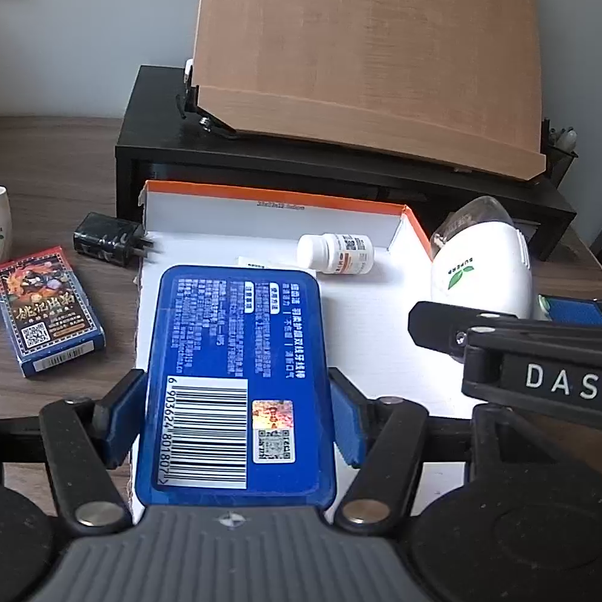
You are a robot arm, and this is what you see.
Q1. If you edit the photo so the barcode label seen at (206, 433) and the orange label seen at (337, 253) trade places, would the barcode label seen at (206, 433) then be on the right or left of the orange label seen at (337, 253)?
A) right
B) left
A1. A

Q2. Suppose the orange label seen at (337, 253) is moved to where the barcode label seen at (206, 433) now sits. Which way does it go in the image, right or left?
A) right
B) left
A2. B

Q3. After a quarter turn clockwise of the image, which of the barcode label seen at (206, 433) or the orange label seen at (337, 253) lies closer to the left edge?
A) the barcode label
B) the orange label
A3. A

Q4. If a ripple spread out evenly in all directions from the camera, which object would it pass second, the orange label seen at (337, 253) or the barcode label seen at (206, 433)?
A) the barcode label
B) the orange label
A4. B

